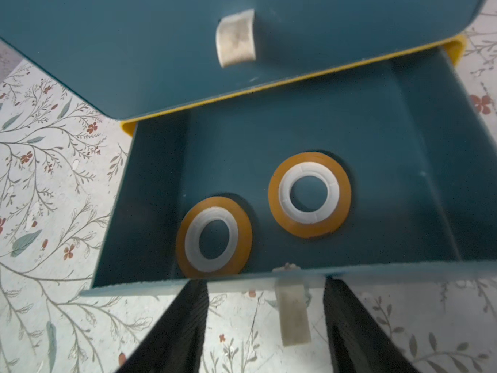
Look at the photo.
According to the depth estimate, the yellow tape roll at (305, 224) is 16.1 cm from the camera.
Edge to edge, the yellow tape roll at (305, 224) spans 5.6 cm.
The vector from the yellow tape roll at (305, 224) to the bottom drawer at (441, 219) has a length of 7.9 cm.
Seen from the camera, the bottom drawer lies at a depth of 14.4 cm.
